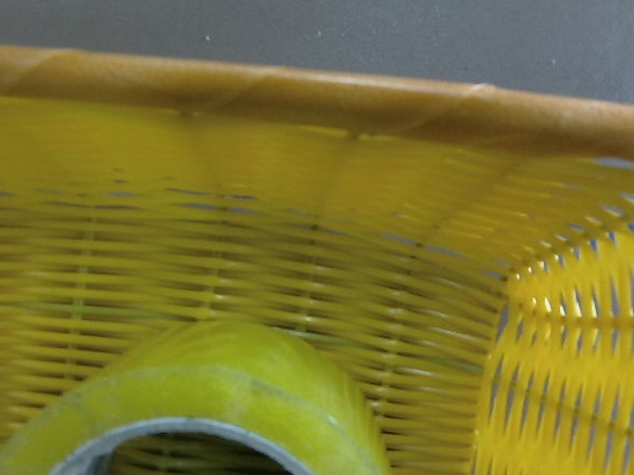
1. What distance is there between the tape located at column 243, row 395 and the point at column 154, row 39 in cm?
Straight line: 12.5 cm.
2. If I'm looking through this camera, how far away is the point at column 578, row 329 in cm?
I'd say 13.9 cm.
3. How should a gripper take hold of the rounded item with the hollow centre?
It should place one finger inside the hollow centre and the other against the outer side, then close gently on the wall between them.
4. Which is the closer of the two, the tape located at column 243, row 395 or the point at column 218, row 441?
The tape located at column 243, row 395, I think.
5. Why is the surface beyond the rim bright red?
The surface beyond the rim is not red; it is dark grey.
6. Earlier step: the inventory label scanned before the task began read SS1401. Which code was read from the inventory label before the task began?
The code read from the inventory label was SS1401.
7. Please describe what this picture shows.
The picture shows the interior of a yellow woven basket with a brown rim, holding a yellowish-green roll that resembles adhesive tape, with a dark grey surface visible beyond the basket.
